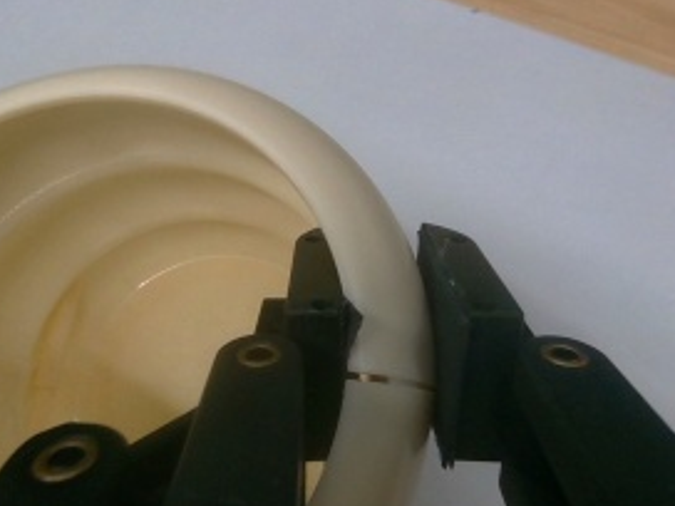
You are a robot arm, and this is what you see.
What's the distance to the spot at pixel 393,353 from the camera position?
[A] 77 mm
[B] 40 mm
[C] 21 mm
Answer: [A] 77 mm
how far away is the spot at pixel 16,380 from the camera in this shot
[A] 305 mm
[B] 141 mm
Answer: [B] 141 mm
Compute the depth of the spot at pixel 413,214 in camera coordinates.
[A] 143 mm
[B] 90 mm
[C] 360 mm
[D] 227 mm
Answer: [D] 227 mm
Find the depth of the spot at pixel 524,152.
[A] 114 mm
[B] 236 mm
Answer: [B] 236 mm
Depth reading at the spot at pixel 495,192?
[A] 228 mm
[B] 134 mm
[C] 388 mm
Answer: [A] 228 mm
